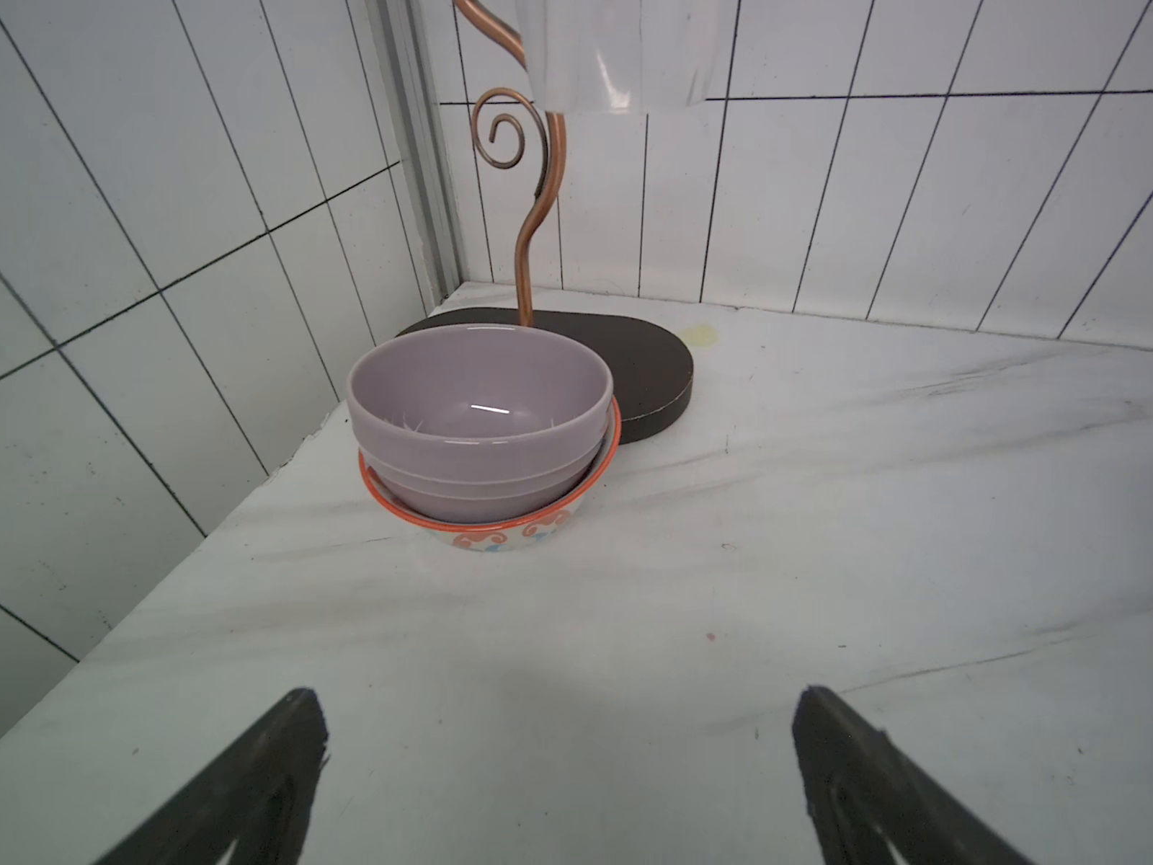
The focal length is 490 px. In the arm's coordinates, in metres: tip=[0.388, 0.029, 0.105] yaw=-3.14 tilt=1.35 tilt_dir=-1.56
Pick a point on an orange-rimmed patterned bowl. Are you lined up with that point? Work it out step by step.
Orange-rimmed patterned bowl: pixel (507, 535)
Spot straight below the gripper: (562, 842)
Gap right in the image ≈ -0.019 m
Gap up in the image ≈ 0.084 m
Image right, in the arm's axes = (cos(yaw), sin(yaw)) = (cos(-3.14), sin(-3.14)) = (-1.000, -0.002)
Image up, in the arm's axes = (-sin(yaw), cos(yaw)) = (0.002, -1.000)
Move = gap right × image right + gap up × image up = -0.019 × (-1.000, -0.002) + 0.084 × (0.002, -1.000) = (0.019, -0.084) m
Goal = tip + move = (0.388, 0.029) + (0.019, -0.084) = (0.407, -0.055) m
Length of the move = √(0.019² + (-0.084)²) = 0.086 m
Lined up (within 0.02 m)? 0.086 ≥ 0.02, so no
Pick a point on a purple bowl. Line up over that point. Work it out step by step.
Purple bowl: pixel (478, 419)
Spot straight below the gripper: (562, 842)
Gap right in the image ≈ -0.040 m
Gap up in the image ≈ 0.161 m
Image right, in the arm's axes = (cos(yaw), sin(yaw)) = (cos(-3.14), sin(-3.14)) = (-1.000, -0.002)
Image up, in the arm's axes = (-sin(yaw), cos(yaw)) = (0.002, -1.000)
Move = gap right × image right + gap up × image up = -0.040 × (-1.000, -0.002) + 0.161 × (0.002, -1.000) = (0.040, -0.161) m
Goal = tip + move = (0.388, 0.029) + (0.040, -0.161) = (0.428, -0.132) m
Length of the move = √(0.040² + (-0.161)²) = 0.166 m
Lined up before moving (within 0.02 m)? 0.166 ≥ 0.02, so no
